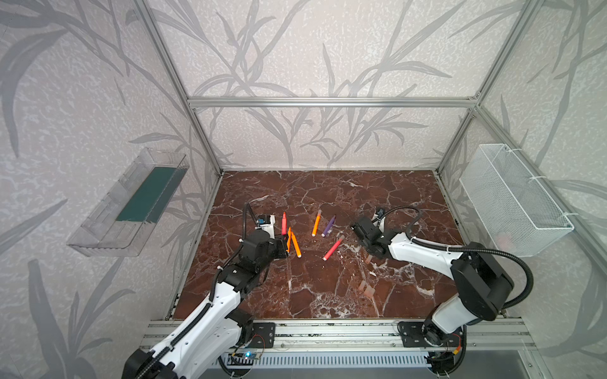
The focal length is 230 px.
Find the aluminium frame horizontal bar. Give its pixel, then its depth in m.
(192, 101), 0.955 m
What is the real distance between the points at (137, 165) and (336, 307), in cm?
79.8
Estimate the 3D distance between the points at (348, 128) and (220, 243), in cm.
76.2
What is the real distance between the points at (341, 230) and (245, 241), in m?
0.503
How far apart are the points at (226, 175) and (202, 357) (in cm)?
87.0
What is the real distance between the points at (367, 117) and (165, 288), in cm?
106.5
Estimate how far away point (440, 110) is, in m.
1.027
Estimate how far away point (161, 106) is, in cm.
84.2
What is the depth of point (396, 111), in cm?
103.2
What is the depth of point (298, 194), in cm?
114.1
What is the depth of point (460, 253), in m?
0.487
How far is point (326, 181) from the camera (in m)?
1.188
